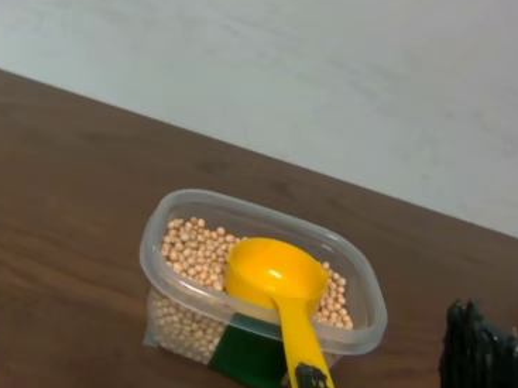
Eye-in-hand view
(1) Tell me how much farther the gripper must advance to line up with the bright yellow scoop.
A: 10 cm B: 34 cm C: 18 cm
Solution: C: 18 cm
(2) How far left or right should I steer the arm to line up with the bright yellow scoop?
A: left by 5 cm B: right by 5 cm
Solution: B: right by 5 cm
